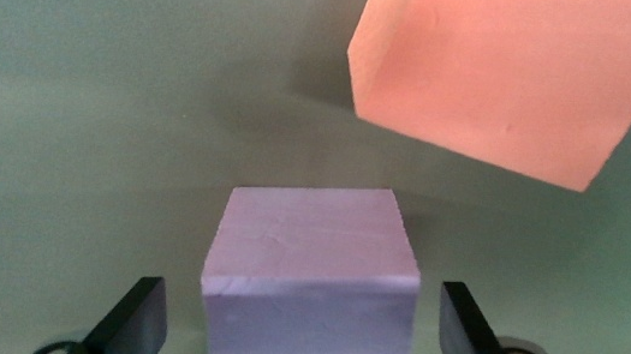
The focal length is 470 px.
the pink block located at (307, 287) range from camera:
4.9 inches.
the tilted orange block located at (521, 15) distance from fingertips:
4.7 inches.
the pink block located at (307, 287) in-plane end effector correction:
0.1 inches to the right, then 0.9 inches up.
